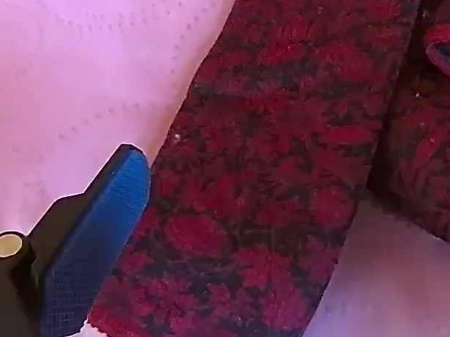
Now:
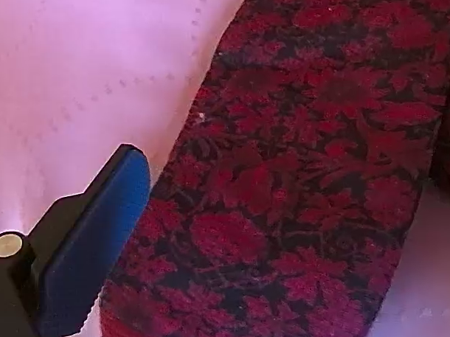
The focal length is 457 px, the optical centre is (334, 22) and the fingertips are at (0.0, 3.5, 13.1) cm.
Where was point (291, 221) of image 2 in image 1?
[249, 222]
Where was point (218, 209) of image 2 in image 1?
[189, 213]
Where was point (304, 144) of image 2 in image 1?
[262, 160]
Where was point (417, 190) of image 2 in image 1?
[355, 199]
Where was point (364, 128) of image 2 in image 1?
[311, 148]
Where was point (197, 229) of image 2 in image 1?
[171, 228]
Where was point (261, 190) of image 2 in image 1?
[225, 197]
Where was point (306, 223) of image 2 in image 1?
[261, 224]
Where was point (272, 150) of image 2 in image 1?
[235, 166]
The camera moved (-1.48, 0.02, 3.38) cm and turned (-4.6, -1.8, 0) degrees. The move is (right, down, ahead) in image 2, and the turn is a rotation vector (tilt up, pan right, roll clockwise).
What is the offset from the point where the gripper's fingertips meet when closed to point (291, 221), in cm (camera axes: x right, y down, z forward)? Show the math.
Match in image 1: (249, 222)
Lens distortion: too large to triangulate
Depth ≈ 14.6 cm
Right of the camera ≈ -1.5 cm
Down from the camera ≈ 6.8 cm
From the fingertips = (right, down, depth) - fingertips = (-1.5, 6.8, 14.6) - (0.0, 3.5, 13.1) = (-1.5, 3.3, 1.5) cm
Between the fingers? no
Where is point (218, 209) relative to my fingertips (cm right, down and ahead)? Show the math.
Match in image 1: (189, 213)
Lens distortion: too large to triangulate
Depth ≈ 15.0 cm
Right of the camera ≈ -4.1 cm
Down from the camera ≈ 6.7 cm
From the fingertips = (right, down, depth) - fingertips = (-4.1, 6.7, 15.0) - (0.0, 3.5, 13.1) = (-4.1, 3.2, 1.9) cm
Between the fingers? no
